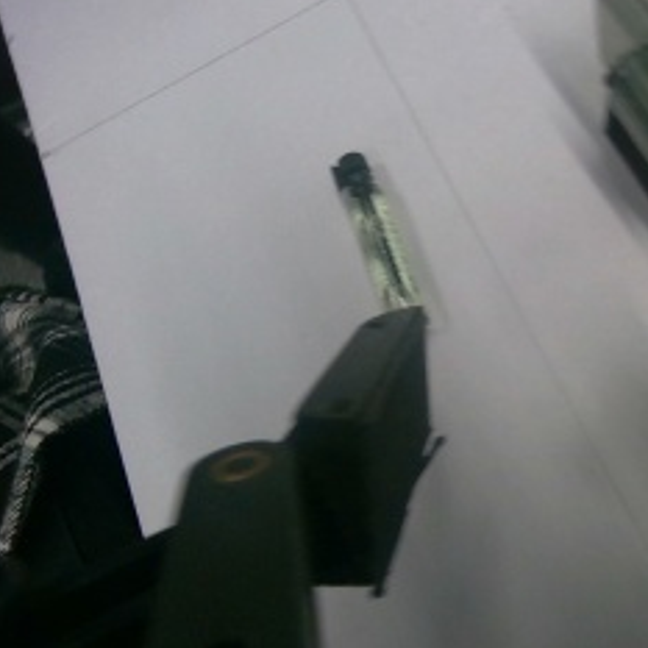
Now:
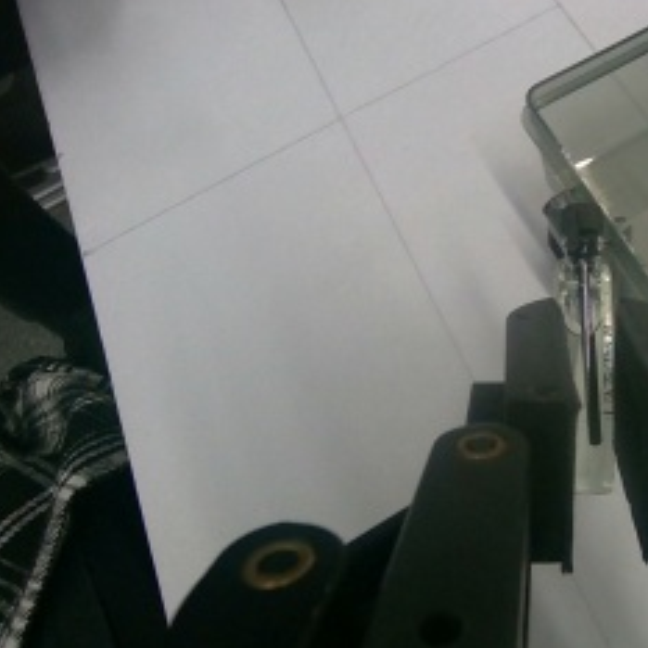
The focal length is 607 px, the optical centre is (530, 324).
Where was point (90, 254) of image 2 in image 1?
[50, 155]
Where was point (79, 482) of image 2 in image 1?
[49, 427]
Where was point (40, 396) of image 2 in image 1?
[10, 329]
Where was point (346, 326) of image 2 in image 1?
[356, 238]
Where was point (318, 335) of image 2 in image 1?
[323, 248]
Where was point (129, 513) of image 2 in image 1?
[110, 458]
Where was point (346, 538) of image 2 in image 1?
hidden
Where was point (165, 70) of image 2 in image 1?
out of view
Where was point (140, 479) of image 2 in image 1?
[118, 420]
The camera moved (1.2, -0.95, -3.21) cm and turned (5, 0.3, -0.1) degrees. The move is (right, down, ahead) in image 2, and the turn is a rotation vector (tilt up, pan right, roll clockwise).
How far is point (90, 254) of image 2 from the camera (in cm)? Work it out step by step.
In image 1: (50, 155)
Lens distortion: small
Corrected for the turn = (50, 155) rotated by (-5, -0.3, 0.1) degrees = (55, 209)
Shift in y = 209 - 254 = -45 px
Pixels from centre = 209 - 324 = -115 px
Depth = (focal length * move down - pixels from centre * move ahead) / shift = (607 * (-0.95) - (-115) * (-3.21)) / (-45) = (-576.65 - 369.15) / (-45) = -945.8 / (-45) = 21.0 cm
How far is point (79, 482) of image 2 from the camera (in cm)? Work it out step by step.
In image 1: (49, 427)
Lens distortion: small
Corrected for the turn = (49, 427) rotated by (-5, -0.3, 0.1) degrees = (34, 482)
Shift in x = 34 - 79 = -45 px
Pixels from centre = 34 - 530 = -496 px
Depth = (focal length * move right - pixels from centre * move ahead) / shift = (607 * 1.2 - (-496) * (-3.21)) / (-45) = (728.4 - 1592.16) / (-45) = -863.76 / (-45) = 19.2 cm
